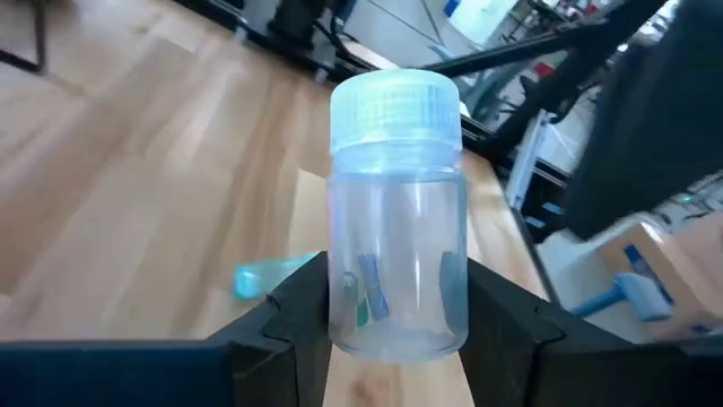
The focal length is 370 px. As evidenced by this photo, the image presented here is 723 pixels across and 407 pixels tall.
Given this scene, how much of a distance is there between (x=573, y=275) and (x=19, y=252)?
2.82 m

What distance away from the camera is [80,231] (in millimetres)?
212

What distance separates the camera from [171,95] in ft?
1.06

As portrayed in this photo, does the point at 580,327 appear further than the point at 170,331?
No

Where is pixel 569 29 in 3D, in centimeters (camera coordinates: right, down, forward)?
(26.1, -22.3, 45.9)

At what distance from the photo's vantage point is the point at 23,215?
202 mm

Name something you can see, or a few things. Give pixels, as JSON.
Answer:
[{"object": "clear bottle", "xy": [397, 226]}]

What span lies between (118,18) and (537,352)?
1.479ft

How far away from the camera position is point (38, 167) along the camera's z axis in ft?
0.73

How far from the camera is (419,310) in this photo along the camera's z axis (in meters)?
0.08

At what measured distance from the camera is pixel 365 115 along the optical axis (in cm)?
8.3

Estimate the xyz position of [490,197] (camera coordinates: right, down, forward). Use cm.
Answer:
(18.1, -1.3, 52.2)

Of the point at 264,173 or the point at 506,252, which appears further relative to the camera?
the point at 506,252

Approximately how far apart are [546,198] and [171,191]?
605mm

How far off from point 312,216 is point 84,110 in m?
0.19

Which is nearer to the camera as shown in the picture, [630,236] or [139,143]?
[139,143]

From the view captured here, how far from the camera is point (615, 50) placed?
0.47 meters

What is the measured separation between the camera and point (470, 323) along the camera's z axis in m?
0.09
